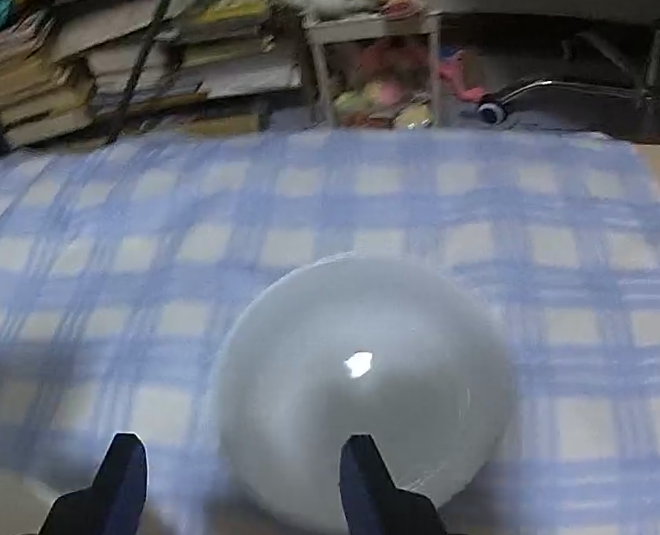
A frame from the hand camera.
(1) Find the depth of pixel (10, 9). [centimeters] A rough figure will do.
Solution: 78 cm
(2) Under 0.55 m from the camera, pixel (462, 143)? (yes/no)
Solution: yes
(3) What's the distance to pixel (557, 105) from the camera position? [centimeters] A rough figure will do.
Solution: 100 cm
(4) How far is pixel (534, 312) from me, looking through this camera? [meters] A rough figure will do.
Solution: 0.25 m
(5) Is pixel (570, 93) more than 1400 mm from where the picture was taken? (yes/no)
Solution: no
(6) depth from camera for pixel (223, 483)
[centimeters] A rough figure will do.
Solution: 22 cm
